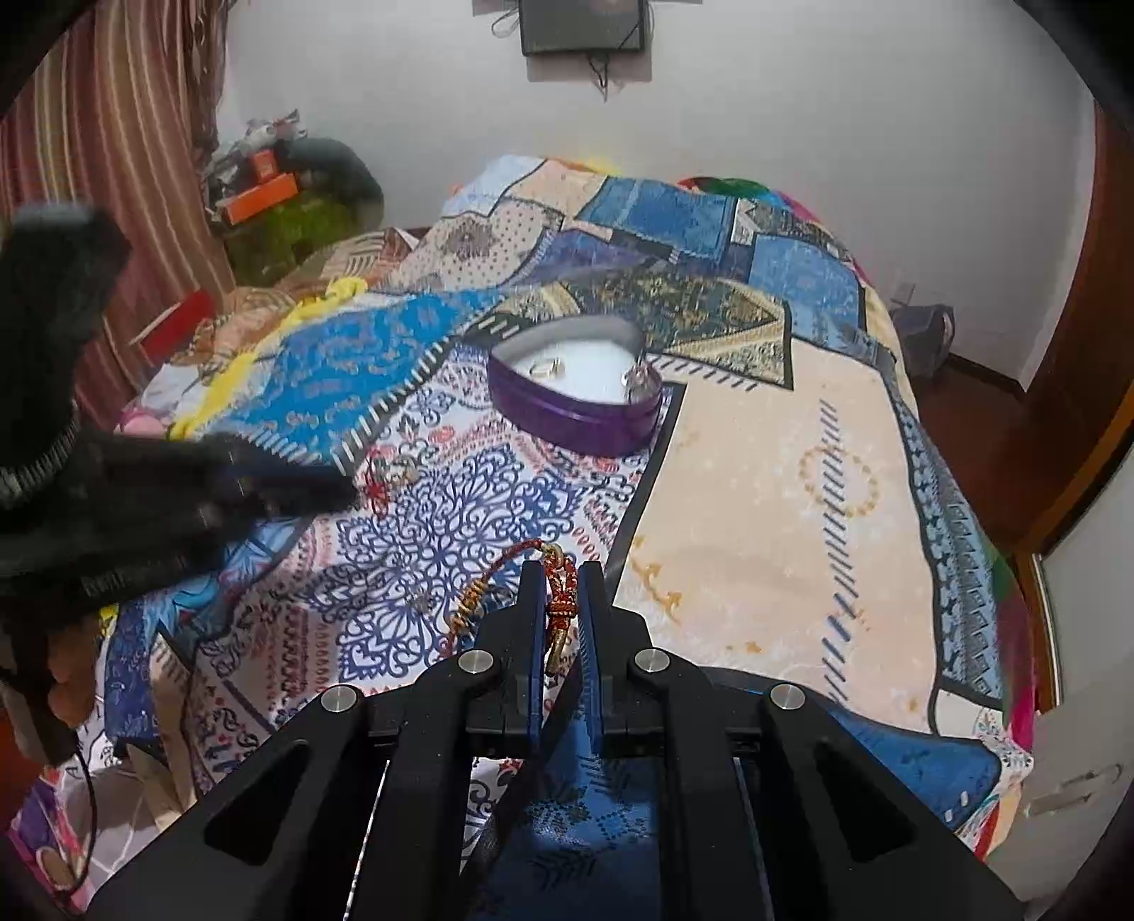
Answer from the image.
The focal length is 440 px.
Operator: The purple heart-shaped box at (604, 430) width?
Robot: About 9.7 cm.
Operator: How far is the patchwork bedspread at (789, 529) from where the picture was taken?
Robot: About 18.9 cm.
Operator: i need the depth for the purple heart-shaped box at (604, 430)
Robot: About 22.1 cm.
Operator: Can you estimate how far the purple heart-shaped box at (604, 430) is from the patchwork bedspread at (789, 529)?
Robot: About 10.6 cm.
